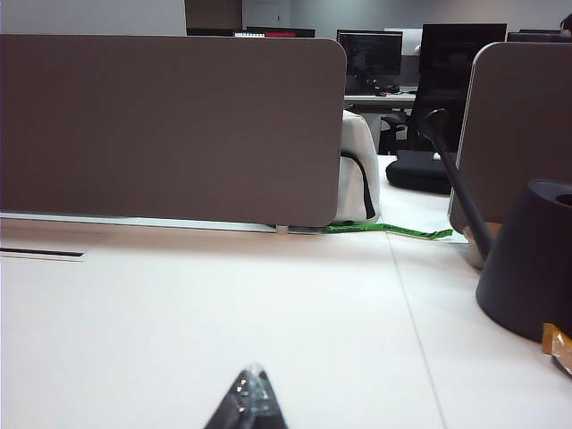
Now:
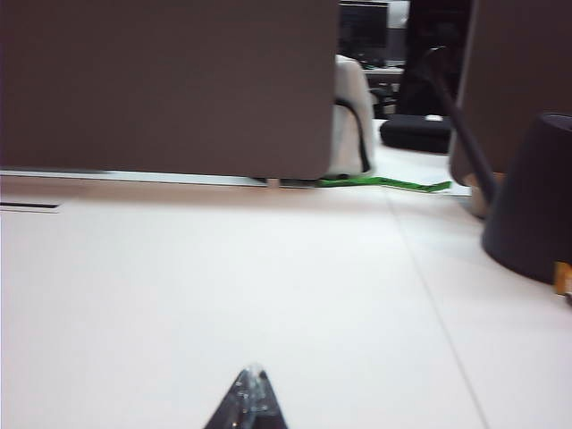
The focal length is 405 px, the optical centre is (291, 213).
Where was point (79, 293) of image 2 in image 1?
[102, 346]
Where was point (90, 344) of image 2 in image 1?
[112, 399]
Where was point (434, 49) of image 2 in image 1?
[434, 111]
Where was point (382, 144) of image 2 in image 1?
[390, 185]
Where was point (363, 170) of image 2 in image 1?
[368, 216]
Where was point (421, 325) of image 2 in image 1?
[412, 386]
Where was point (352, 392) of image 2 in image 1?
out of view
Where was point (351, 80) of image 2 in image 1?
[357, 135]
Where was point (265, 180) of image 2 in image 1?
[275, 226]
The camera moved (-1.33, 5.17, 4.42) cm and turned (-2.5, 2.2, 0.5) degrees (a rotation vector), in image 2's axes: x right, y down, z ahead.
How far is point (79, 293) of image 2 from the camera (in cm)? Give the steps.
In image 1: (102, 346)
Lens distortion: small
Without the rotation = (102, 346) rotated by (2.5, -2.2, -0.5) degrees = (87, 331)
Disparity in y = 331 - 293 = 38 px
Pixels from centre = 331 - 213 = 118 px
Depth = (focal length · move down - pixels from centre · move ahead) / disparity = (405 · 5.17 - 118 · 4.42) / 38 = (2093.85 - 521.56) / 38 = 1572.29 / 38 = 41.4 cm
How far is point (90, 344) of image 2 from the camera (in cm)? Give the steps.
In image 1: (112, 399)
Lens distortion: small
Without the rotation = (112, 399) rotated by (2.5, -2.2, -0.5) degrees = (98, 383)
Disparity in y = 383 - 344 = 39 px
Pixels from centre = 383 - 213 = 170 px
Depth = (focal length · move down - pixels from centre · move ahead) / disparity = (405 · 5.17 - 170 · 4.42) / 39 = (2093.85 - 751.4) / 39 = 1342.45 / 39 = 34.4 cm
